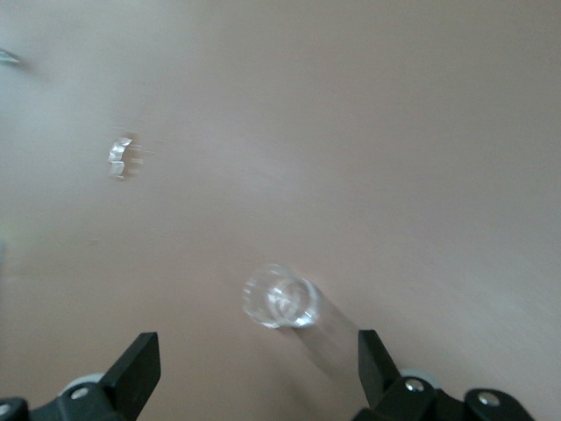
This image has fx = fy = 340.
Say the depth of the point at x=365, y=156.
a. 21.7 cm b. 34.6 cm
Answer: b.
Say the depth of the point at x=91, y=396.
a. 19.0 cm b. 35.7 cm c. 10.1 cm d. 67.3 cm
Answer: c.
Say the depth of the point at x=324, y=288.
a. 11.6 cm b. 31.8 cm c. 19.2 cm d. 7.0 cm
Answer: b.
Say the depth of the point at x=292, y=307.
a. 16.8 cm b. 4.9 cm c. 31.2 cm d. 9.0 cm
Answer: c.
